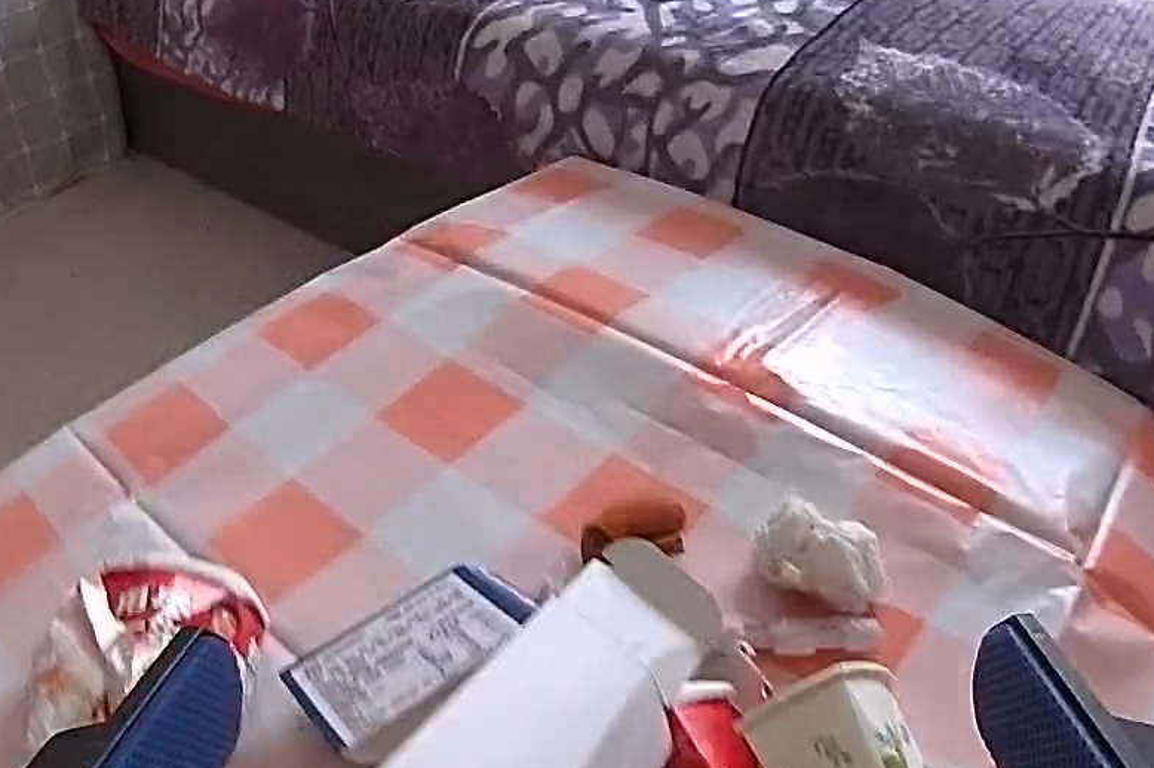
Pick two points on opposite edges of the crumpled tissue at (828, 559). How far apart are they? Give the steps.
True size: about 5.8 cm
Edges: (757, 532), (886, 581)
Size in pixels = sqrt((886 - 757)^2 + (581 - 532)^2) = 138 px
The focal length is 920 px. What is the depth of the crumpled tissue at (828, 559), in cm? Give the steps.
Distance = focal length * true size / size in pixels = 920 * 5.8 / 138 = 38.7 cm
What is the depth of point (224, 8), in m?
0.96
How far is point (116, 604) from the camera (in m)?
0.31
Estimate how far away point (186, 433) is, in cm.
45.4
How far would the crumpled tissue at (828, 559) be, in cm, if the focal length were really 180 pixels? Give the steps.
Distance = focal length * true size / size in pixels = 180 * 5.8 / 138 = 7.6 cm
